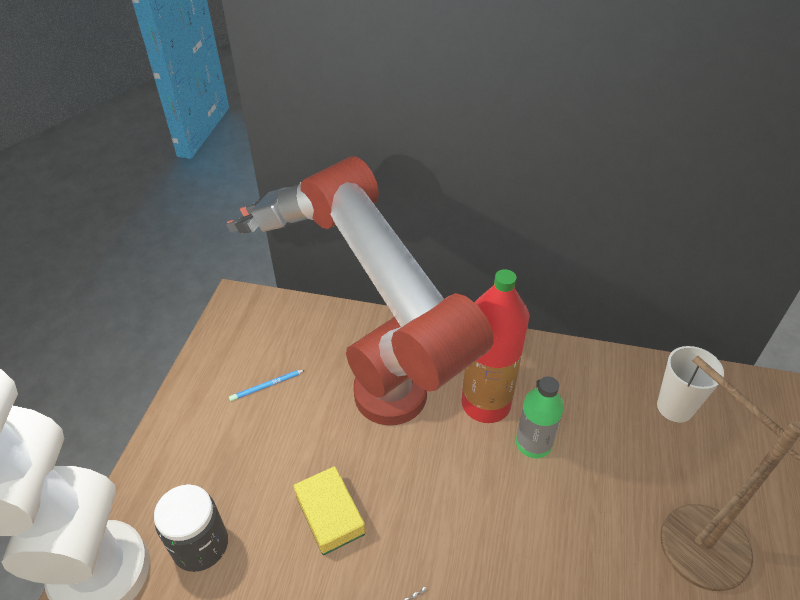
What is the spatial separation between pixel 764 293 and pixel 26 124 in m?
2.821

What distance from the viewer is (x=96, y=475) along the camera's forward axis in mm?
894

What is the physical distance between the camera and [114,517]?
41.62 inches

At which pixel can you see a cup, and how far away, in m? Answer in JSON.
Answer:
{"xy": [678, 392], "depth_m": 0.905}

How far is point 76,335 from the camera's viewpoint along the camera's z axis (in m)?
2.132

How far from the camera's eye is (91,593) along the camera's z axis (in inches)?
37.16

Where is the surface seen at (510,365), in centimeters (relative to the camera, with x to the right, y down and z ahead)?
(17.2, 10.2, 106.3)

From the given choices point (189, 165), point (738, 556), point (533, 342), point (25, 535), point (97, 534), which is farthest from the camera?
point (189, 165)

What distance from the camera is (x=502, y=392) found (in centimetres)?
111.1

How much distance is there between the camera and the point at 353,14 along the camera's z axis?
1.211 m

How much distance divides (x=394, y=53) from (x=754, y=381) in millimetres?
884

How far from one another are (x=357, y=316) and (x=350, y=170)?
290 millimetres

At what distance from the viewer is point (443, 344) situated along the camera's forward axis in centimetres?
91.1

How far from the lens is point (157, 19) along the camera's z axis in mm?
2375

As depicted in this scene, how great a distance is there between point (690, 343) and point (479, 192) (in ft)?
2.094

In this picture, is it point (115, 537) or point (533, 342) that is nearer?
point (115, 537)

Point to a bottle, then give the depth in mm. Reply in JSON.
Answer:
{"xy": [503, 358], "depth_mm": 1043}

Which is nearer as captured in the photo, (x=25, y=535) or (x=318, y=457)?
(x=25, y=535)

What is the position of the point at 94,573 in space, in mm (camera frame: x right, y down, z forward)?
(-411, 368, 917)
